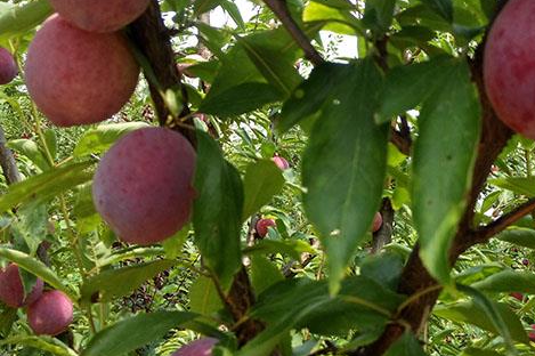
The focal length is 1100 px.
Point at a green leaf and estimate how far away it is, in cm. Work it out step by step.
Position in the image: (346, 167)
Edges: (332, 290), (357, 64)
Apparent span = √((357 - 332)² + (290 - 64)²) = 227 px
Physical span ≈ 7.5 cm
Depth = focal length · physical span / apparent span = 1100 · 7.5 / 227 = 36.3 cm
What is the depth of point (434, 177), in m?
0.340
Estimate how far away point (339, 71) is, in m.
0.404
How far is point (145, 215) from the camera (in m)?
0.454
